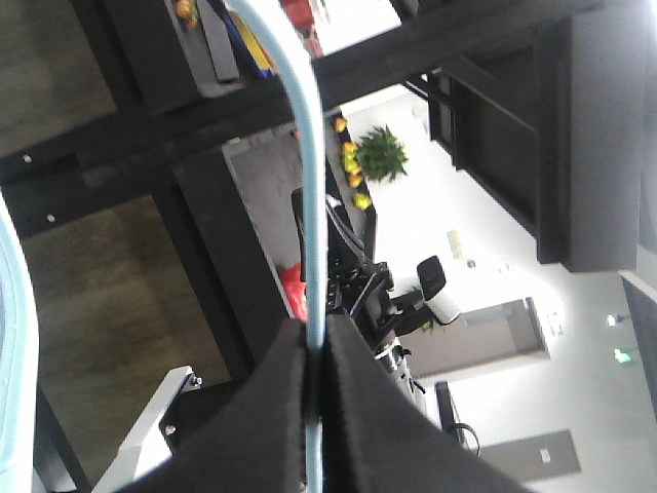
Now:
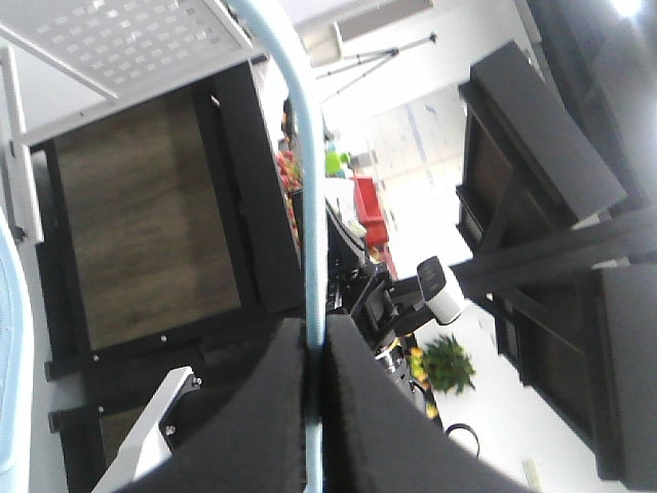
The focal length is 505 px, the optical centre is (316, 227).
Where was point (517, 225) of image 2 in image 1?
out of view
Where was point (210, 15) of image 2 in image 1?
out of view
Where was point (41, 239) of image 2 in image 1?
out of view
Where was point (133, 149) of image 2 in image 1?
out of view
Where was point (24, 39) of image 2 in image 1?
out of view
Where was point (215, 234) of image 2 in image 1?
[58, 11]
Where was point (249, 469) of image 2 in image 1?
on the gripper
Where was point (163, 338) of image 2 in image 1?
[23, 158]
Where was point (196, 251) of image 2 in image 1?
[37, 38]
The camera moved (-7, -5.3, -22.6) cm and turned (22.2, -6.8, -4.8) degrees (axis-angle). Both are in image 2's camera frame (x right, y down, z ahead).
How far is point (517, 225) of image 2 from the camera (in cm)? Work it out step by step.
Same point in image 1: out of view, so can't triangulate
Depth by eye: about 107.7 cm
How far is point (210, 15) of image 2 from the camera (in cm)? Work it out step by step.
Same point in image 1: out of view, so can't triangulate
Depth by eye: about 107.6 cm
